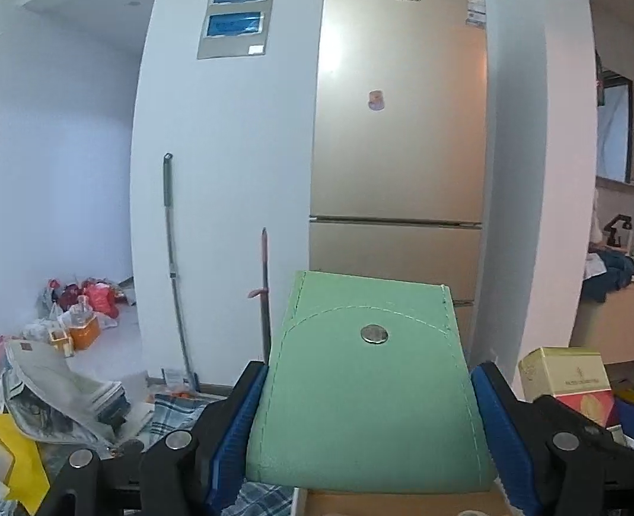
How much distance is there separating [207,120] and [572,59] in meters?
1.518

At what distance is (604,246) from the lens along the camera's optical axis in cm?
118.9

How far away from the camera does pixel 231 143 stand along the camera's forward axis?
1.528 metres

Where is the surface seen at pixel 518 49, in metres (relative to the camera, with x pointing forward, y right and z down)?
(1.161, 0.795, -0.885)

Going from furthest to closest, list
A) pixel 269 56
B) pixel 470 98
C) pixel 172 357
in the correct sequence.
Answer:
pixel 172 357, pixel 269 56, pixel 470 98

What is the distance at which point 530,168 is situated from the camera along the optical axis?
114.6cm

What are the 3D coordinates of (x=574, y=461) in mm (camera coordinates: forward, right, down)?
(54, 53, 43)

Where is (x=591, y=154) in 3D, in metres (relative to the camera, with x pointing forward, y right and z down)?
(1.008, 0.976, -0.394)

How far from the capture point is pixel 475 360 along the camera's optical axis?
1595mm

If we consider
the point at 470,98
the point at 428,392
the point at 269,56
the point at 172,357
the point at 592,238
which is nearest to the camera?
the point at 428,392

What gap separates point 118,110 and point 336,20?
286.9 centimetres

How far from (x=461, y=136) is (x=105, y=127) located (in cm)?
311.4

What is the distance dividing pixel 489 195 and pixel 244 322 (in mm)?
1281

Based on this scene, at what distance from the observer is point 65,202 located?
2.467 metres

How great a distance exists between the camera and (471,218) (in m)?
1.024

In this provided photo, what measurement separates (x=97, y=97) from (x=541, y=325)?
3597 mm

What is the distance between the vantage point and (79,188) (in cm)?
259.9

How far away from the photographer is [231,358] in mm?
1731

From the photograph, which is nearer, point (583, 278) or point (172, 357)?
point (583, 278)

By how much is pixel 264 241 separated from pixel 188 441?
48.10 inches

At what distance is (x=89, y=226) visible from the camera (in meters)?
2.773

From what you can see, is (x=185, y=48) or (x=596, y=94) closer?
(x=596, y=94)

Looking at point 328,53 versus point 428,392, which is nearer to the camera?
point 428,392
